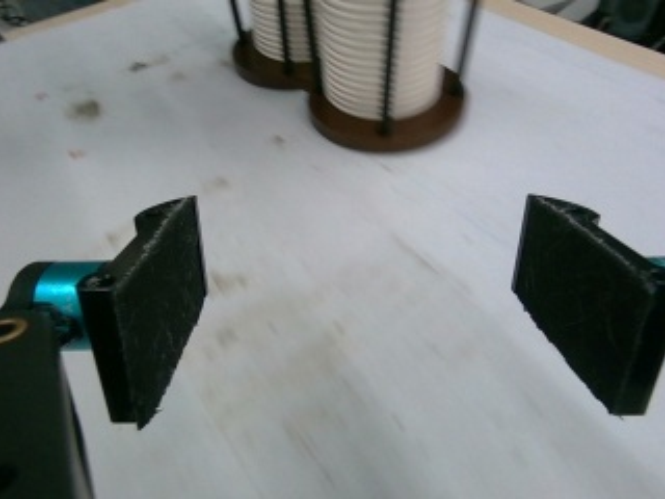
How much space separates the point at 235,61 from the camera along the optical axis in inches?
13.59

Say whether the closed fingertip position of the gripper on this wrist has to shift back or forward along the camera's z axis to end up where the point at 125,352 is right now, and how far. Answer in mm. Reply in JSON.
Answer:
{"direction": "back", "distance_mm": 40}

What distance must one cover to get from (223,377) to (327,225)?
0.096m

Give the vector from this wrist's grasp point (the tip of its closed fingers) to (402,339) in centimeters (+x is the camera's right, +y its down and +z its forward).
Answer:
(2.4, 3.3, 8.6)

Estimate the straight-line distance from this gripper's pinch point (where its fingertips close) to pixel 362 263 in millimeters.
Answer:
115

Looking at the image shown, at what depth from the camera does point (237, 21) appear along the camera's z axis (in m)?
0.350

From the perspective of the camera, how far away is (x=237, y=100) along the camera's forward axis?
329 millimetres

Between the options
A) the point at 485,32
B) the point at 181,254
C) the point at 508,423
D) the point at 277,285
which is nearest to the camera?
the point at 181,254

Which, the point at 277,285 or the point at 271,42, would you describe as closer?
the point at 277,285

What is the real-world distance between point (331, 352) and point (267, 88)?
22.3cm

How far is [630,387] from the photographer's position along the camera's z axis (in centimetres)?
7.9

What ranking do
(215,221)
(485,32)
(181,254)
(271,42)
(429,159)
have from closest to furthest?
(181,254)
(215,221)
(429,159)
(271,42)
(485,32)

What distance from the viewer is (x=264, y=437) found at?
0.174 metres

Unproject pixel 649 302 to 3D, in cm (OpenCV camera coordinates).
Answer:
(5.1, 0.9, 7.4)

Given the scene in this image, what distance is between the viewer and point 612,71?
32.7cm

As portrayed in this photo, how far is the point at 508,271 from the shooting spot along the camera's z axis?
0.219m

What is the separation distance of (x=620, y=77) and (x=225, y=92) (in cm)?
28.5

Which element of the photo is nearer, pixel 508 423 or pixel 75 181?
pixel 508 423

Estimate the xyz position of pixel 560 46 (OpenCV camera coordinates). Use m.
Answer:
(0.178, -0.159, 0.354)

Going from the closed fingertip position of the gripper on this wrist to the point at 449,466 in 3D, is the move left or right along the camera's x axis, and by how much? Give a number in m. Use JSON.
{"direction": "right", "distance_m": 0.036}

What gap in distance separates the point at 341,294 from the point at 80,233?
0.154 m

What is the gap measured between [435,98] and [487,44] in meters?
0.108

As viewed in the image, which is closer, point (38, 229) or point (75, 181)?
point (38, 229)

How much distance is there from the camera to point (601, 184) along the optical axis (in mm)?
254

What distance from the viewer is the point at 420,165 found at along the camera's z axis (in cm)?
27.2

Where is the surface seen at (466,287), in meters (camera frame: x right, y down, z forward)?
(0.063, 0.018, 0.214)

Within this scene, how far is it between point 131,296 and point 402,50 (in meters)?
0.226
